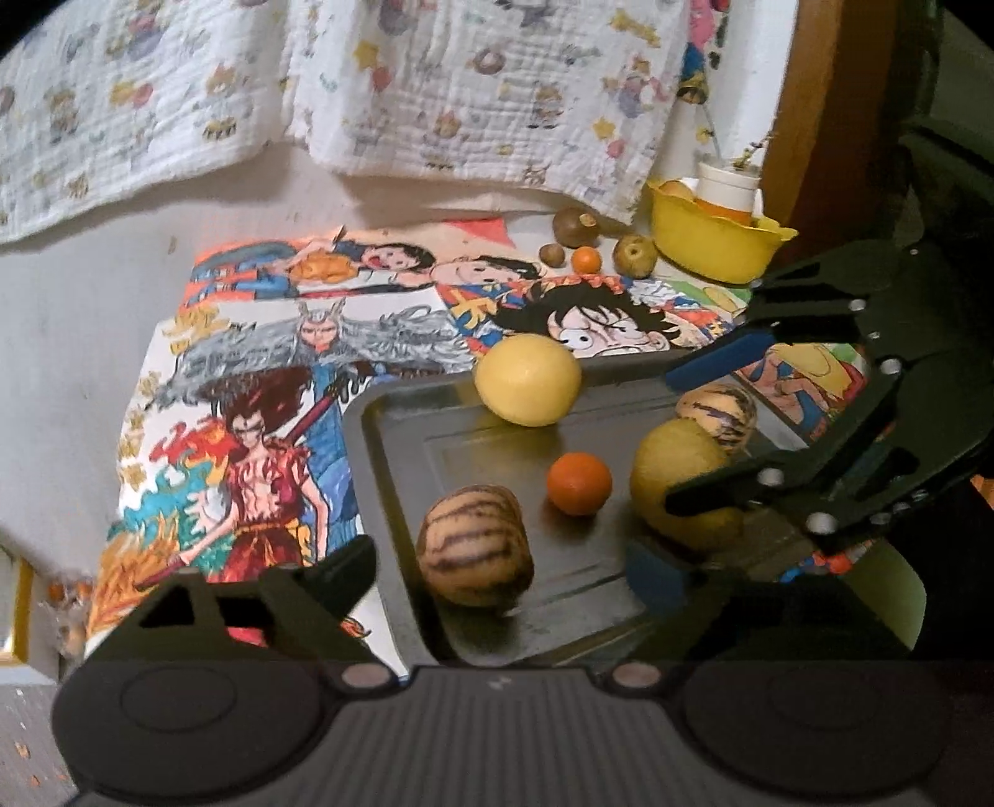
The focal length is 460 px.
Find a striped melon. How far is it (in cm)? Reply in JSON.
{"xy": [474, 552], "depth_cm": 16.0}
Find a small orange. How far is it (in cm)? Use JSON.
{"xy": [578, 482], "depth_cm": 22.8}
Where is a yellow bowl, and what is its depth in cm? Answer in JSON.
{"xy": [714, 248], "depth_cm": 49.9}
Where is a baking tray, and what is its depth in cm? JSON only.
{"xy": [396, 495], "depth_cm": 23.5}
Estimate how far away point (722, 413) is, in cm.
25.4
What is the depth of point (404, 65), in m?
0.339
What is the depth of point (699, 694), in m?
0.051
